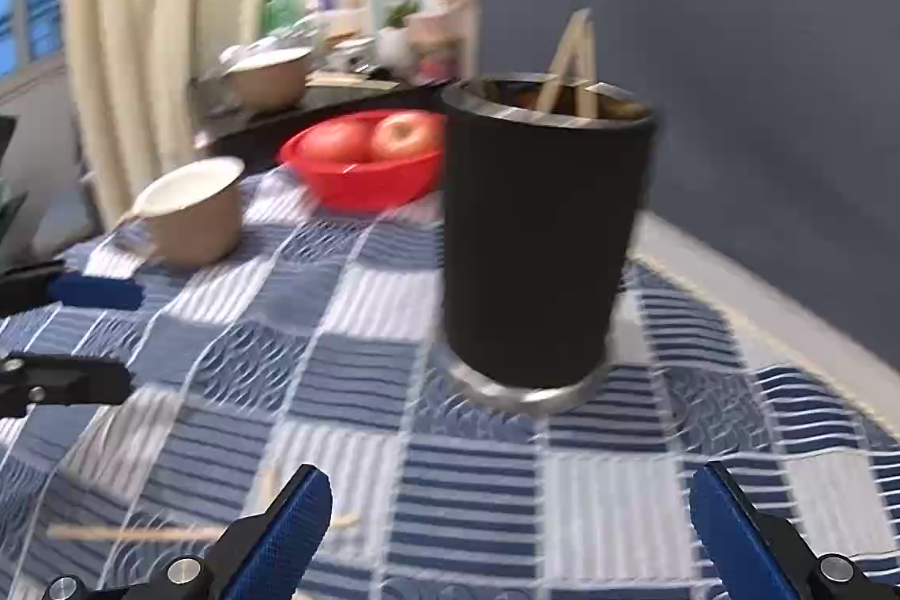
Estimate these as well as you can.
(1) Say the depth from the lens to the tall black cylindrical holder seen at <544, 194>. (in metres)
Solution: ~0.196 metres
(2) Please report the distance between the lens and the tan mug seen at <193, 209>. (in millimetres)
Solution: ~316 millimetres
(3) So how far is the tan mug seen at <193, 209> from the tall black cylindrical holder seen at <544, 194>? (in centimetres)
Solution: ~29.1 centimetres
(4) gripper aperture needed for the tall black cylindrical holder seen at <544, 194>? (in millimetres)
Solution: ~89 millimetres
